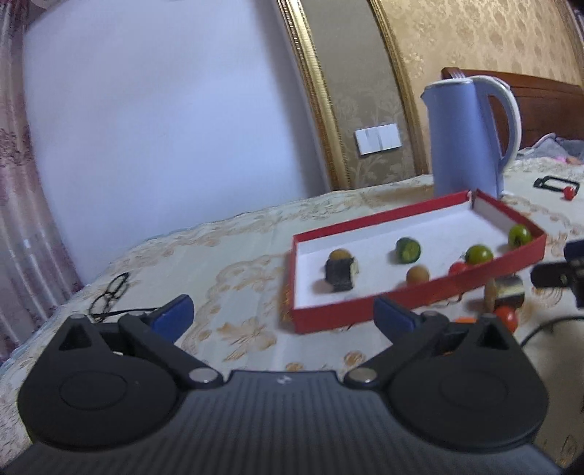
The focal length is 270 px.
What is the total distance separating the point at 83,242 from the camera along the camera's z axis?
3.268 feet

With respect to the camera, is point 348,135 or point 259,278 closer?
point 259,278

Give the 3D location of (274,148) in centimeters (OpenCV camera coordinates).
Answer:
(-3.6, -30.6, 98.0)

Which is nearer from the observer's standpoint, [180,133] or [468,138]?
[468,138]

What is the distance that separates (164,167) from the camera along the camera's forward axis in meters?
0.956

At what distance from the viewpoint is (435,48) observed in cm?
86.0

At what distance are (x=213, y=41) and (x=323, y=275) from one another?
971mm

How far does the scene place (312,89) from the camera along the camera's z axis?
83.2 centimetres

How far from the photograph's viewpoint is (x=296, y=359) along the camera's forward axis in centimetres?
22.9

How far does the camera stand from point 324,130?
0.878 metres

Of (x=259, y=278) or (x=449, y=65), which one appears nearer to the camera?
(x=259, y=278)

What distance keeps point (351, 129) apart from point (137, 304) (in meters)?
0.846

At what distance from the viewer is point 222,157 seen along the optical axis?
970mm

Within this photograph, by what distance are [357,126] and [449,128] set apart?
21.57 inches

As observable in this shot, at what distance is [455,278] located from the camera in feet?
0.734

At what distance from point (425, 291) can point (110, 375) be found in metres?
0.254

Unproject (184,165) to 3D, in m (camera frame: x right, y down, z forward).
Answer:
(-0.377, -0.248, 0.962)

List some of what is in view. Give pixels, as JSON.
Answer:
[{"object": "red tray", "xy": [402, 296]}]
